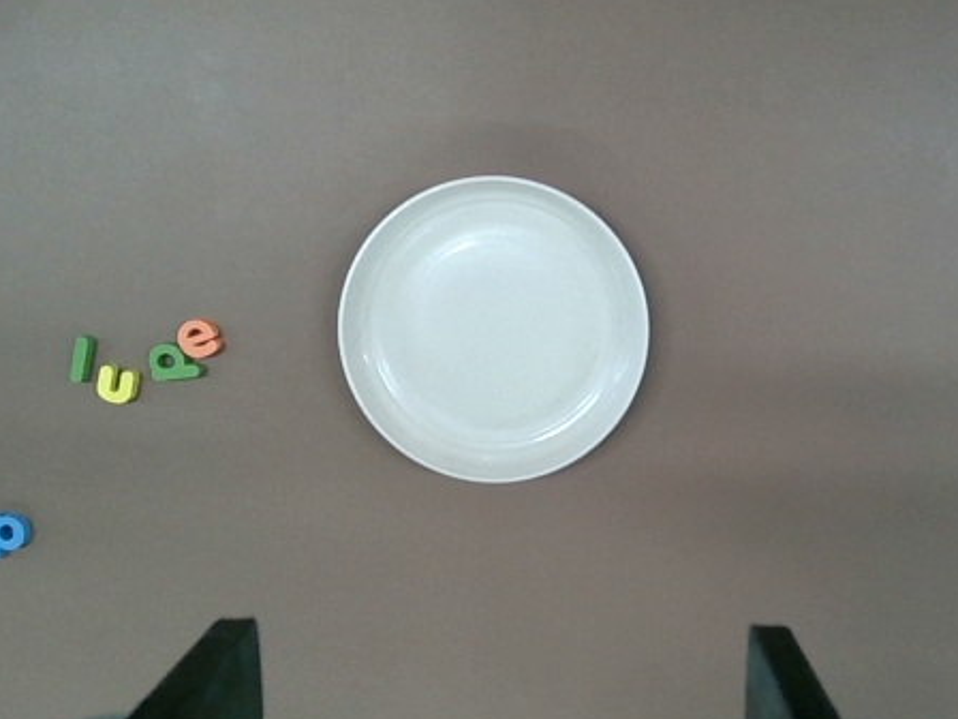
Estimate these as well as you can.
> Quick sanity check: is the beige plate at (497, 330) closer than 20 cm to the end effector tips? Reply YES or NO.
NO
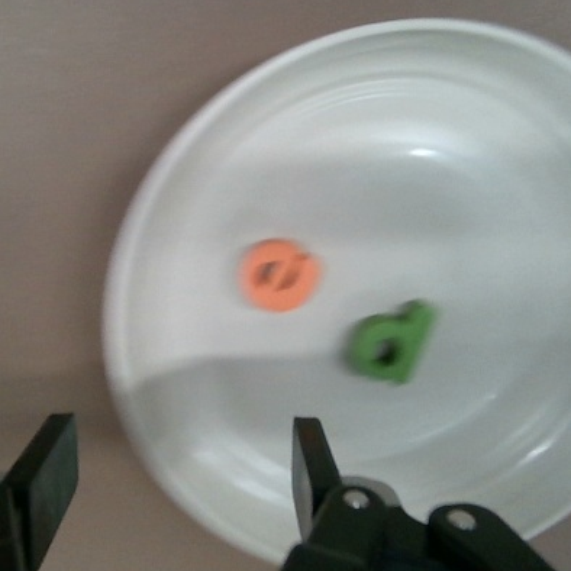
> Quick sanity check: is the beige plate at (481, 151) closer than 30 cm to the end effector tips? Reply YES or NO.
YES
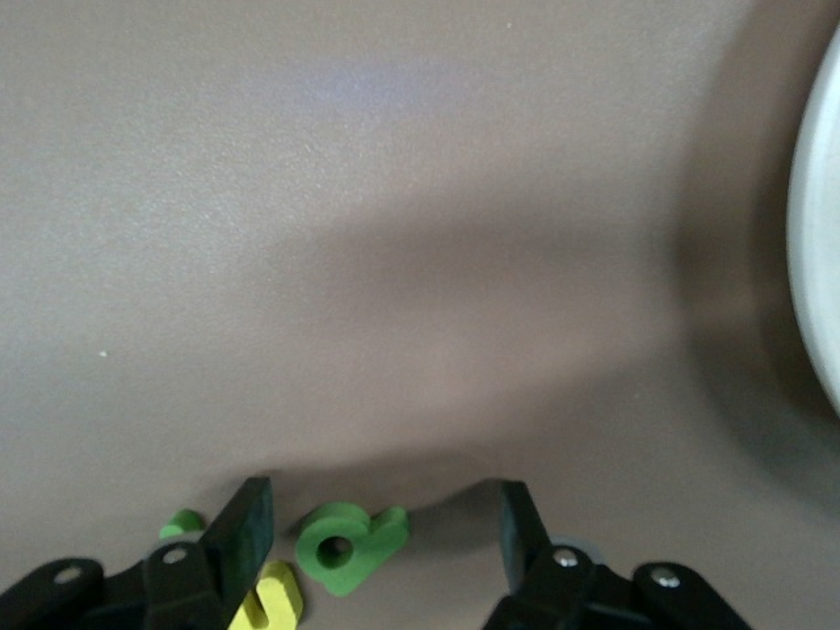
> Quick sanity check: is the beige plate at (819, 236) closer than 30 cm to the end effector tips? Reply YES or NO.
YES
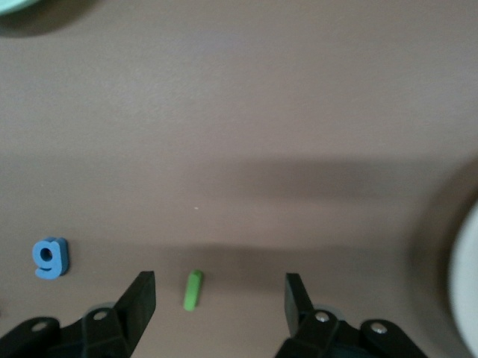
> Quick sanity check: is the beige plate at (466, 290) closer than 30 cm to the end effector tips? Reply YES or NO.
YES
